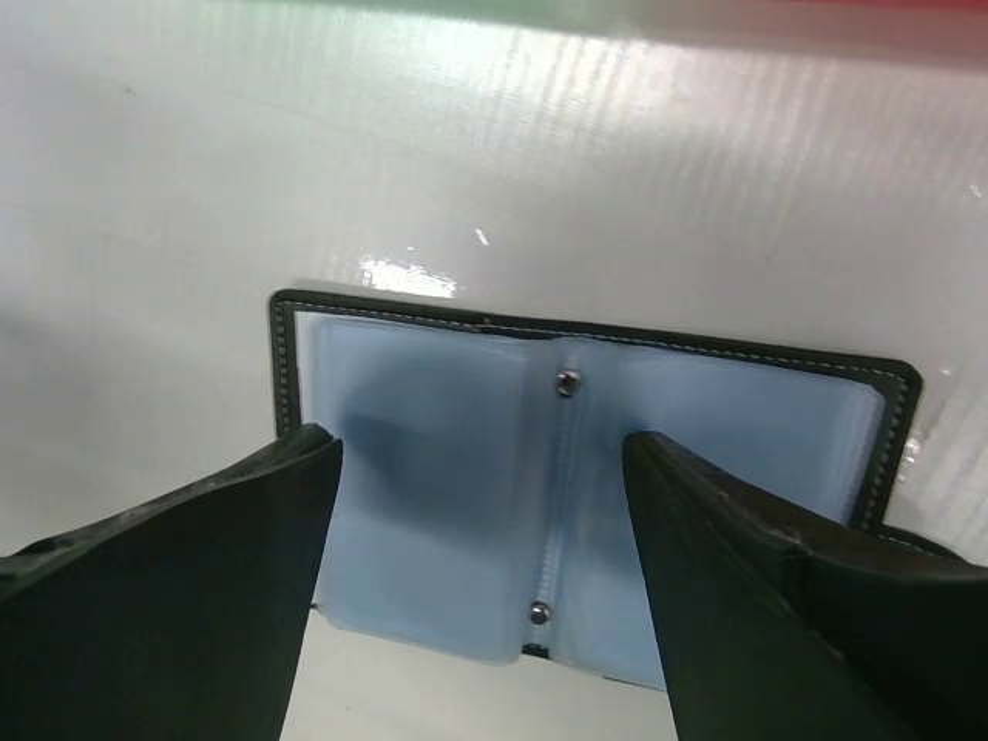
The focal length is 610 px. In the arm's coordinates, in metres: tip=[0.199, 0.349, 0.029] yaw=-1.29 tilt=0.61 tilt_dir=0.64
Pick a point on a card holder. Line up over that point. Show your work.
Card holder: at (482, 539)
Going straight down, the gripper lands at: (484, 434)
Offset right in the picture ≈ -0.001 m
Offset up in the picture ≈ -0.031 m
Picture right, in the arm's axes = (cos(yaw), sin(yaw)) = (cos(-1.29), sin(-1.29)) = (0.277, -0.961)
Picture up, in the arm's axes = (-sin(yaw), cos(yaw)) = (0.961, 0.277)
Move = offset right × picture right + offset up × picture up = -0.001 × (0.277, -0.961) + (-0.031) × (0.961, 0.277) = (-0.030, -0.008) m
New position = tip + move = (0.199, 0.349) + (-0.030, -0.008) = (0.169, 0.341) m
Distance to move = √((-0.030)² + (-0.008)²) = 0.031 m
Lined up to begin with (within 0.02 m)? 0.031 ≥ 0.02, so no
